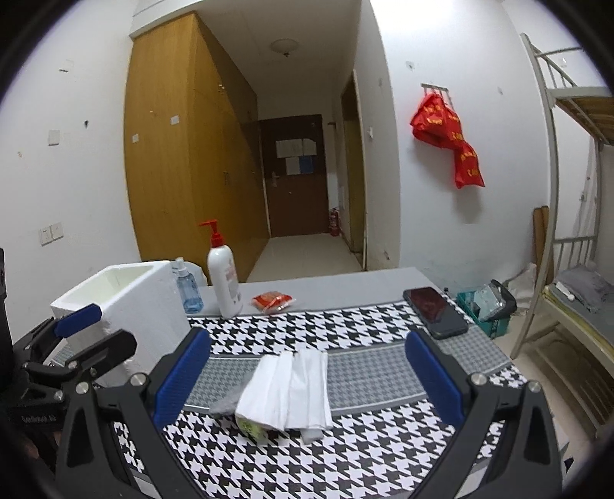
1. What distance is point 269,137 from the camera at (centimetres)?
about 349.3 cm
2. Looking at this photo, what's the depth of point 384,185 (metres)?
about 1.528 m
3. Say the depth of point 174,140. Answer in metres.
about 1.216 m
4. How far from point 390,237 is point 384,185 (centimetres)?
about 37.1 cm
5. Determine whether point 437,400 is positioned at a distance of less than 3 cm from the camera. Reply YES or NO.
NO
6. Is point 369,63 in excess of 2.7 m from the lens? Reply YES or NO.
NO
